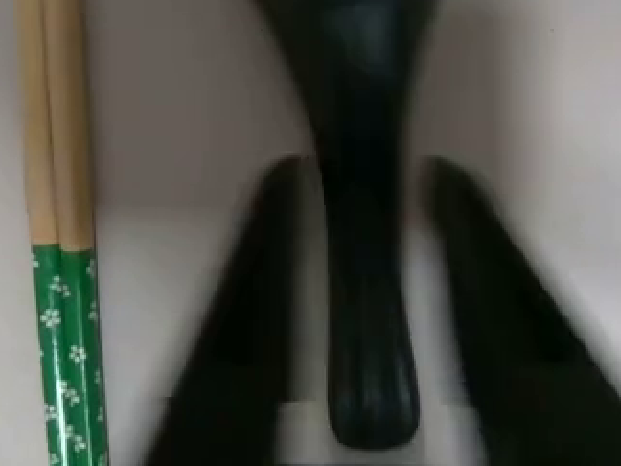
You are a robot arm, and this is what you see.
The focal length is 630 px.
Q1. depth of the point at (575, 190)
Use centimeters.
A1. Maybe 15.1 centimeters.

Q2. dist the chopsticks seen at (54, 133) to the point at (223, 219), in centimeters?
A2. I get 4.1 centimeters.

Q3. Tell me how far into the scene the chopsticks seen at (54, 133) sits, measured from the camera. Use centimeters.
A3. Estimated at 13.1 centimeters.

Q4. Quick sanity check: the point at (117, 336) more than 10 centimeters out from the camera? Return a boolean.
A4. True

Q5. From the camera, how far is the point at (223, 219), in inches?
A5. It's about 5.8 inches away.

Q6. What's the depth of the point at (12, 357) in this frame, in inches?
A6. Depth: 6.1 inches.

